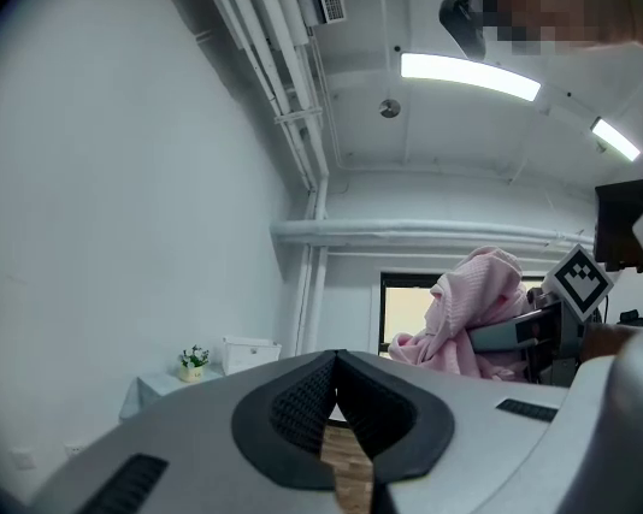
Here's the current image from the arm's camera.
(1) Camera-to-spot at [389, 216] range? Report lengths in m. Roughly is fine.
Solution: 2.0
(2) Camera-to-spot at [343, 279] range? Report lengths in m. Roughly is fine.
Solution: 2.0
(3) Camera-to-spot at [366, 267] range? Report lengths in m. Roughly is fine.
Solution: 2.0
(4) Camera-to-spot at [353, 337] range? Report lengths in m. Roughly is fine.
Solution: 1.8
